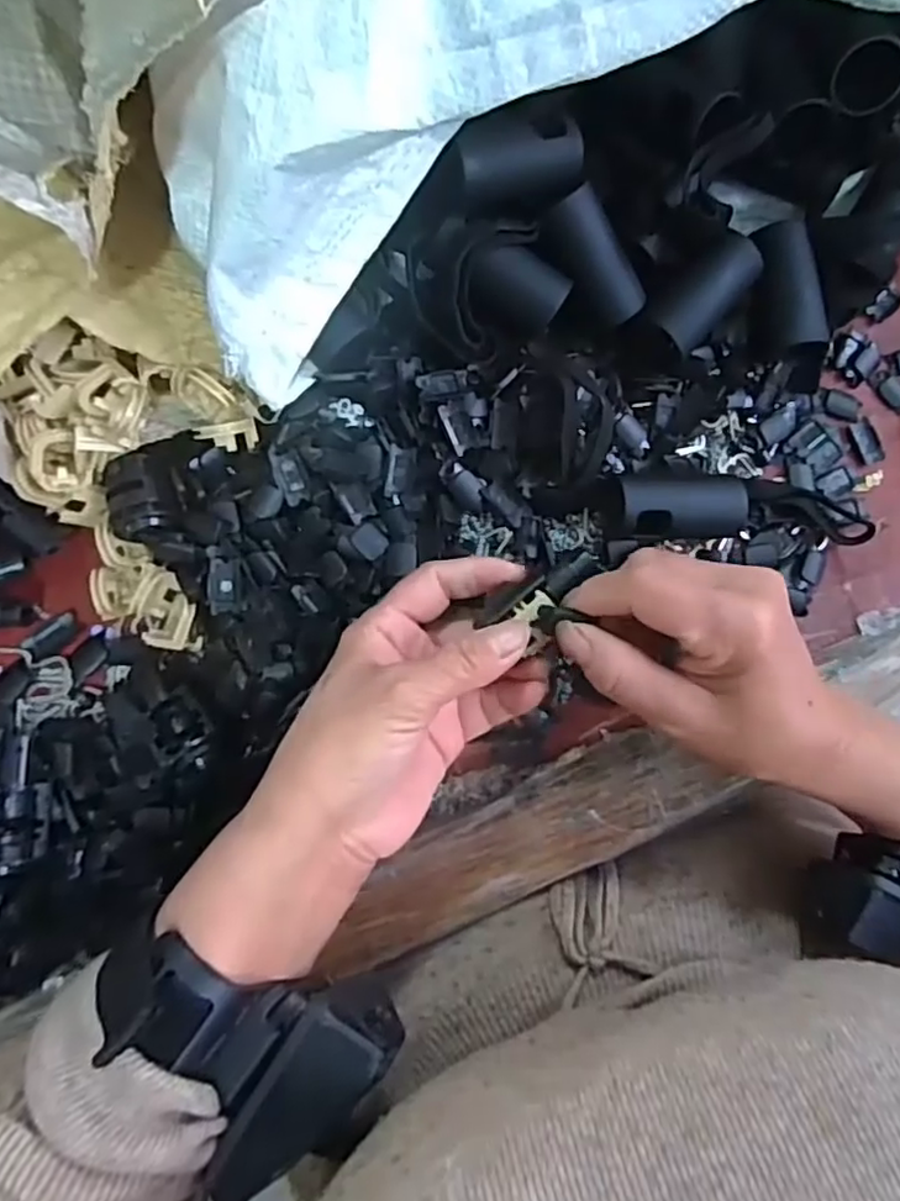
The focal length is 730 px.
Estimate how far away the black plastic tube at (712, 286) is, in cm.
35.0
